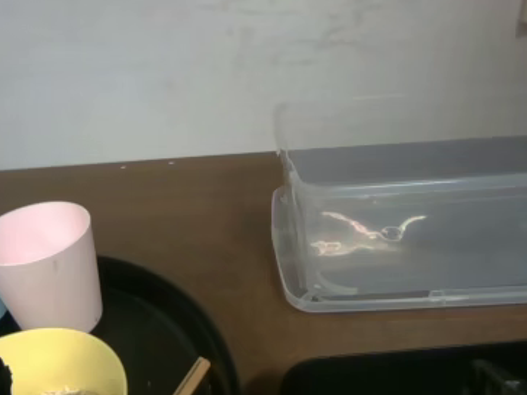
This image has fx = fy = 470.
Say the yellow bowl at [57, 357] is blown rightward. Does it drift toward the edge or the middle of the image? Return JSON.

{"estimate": "the middle"}

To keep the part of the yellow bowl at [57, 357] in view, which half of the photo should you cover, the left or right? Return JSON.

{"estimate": "right"}

